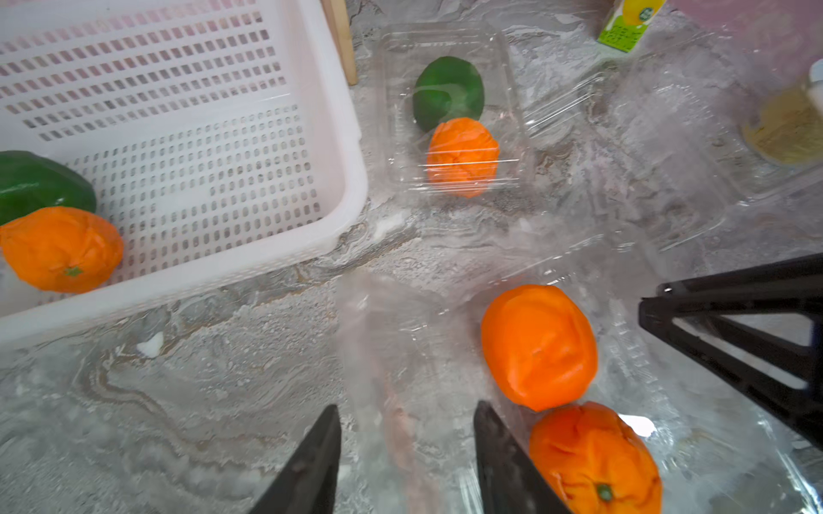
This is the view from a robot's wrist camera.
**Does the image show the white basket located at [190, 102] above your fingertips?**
yes

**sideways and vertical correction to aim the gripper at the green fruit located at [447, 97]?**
3.7 centimeters to the right and 8.7 centimeters up

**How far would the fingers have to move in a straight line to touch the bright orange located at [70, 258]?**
28.9 centimeters

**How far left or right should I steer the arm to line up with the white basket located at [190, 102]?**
23.5 centimeters to the left

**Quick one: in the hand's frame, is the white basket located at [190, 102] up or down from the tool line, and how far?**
8.3 centimeters up

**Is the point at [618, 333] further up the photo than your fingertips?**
yes

